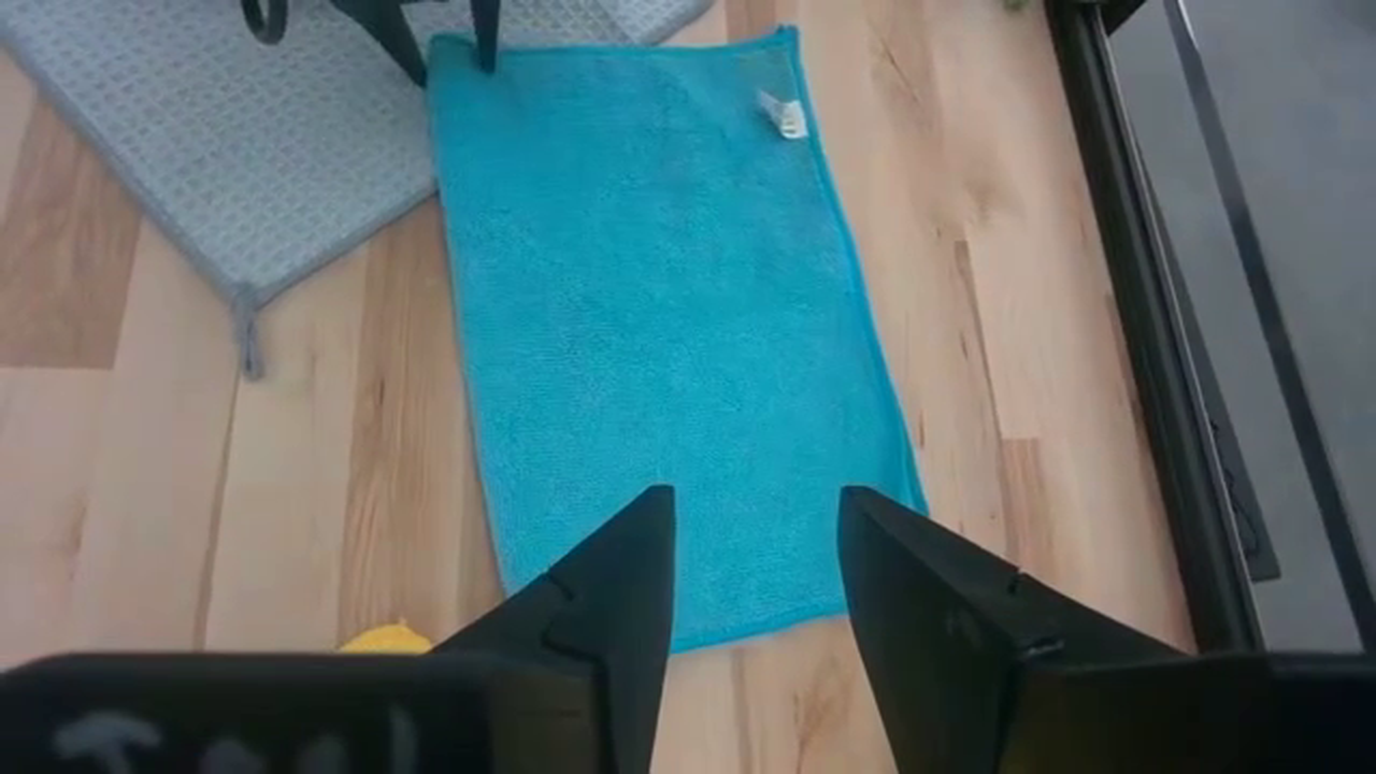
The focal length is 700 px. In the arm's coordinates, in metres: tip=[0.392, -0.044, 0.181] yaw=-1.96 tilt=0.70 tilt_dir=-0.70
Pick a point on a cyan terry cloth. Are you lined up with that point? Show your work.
Cyan terry cloth: pixel (676, 362)
Where the gripper would land, going straight down: (599, 571)
Offset right in the image ≈ 0.031 m
Offset up in the image ≈ 0.093 m
Image right, in the arm's axes = (cos(yaw), sin(yaw)) = (cos(-1.96), sin(-1.96)) = (-0.379, -0.925)
Image up, in the arm's axes = (-sin(yaw), cos(yaw)) = (0.925, -0.379)
Move = offset right * image right + offset up * image up = 0.031 * (-0.379, -0.925) + 0.093 * (0.925, -0.379) = (0.074, -0.064) m
Goal = tip + move = (0.392, -0.044) + (0.074, -0.064) = (0.466, -0.108) m
Length of the move = sqrt(0.074^2 + (-0.064)^2) = 0.098 m
Lined up (within 0.02 m)? 0.098 >= 0.02, so no
